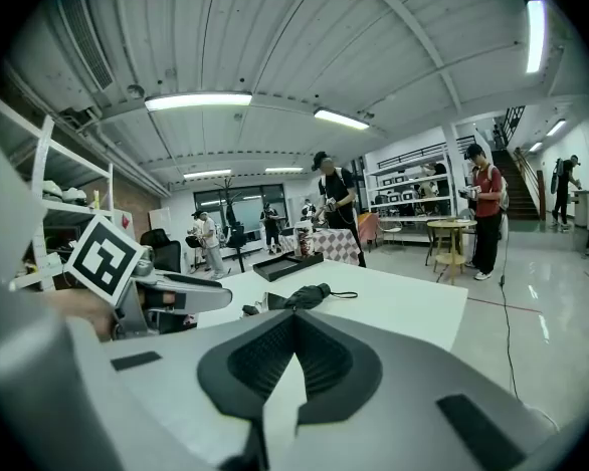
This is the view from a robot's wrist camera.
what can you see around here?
there's a white table with a dark folded item and a black tray on it, plus people, shelves, a stool, a checkered tablecloth and some stairs.
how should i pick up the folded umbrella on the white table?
grip it gently around the middle of the folded part and lift it straight up, keeping the strap from snagging.
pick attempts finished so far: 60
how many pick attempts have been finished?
60 pick attempts
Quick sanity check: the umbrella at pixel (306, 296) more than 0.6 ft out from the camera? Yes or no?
Yes.
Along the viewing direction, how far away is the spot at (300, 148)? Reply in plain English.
The spot at (300, 148) sits about 12.5 ft away.
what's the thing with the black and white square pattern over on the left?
a printed fiducial marker
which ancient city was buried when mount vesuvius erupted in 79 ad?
pompeii was buried by the eruption, along with nearby herculaneum.
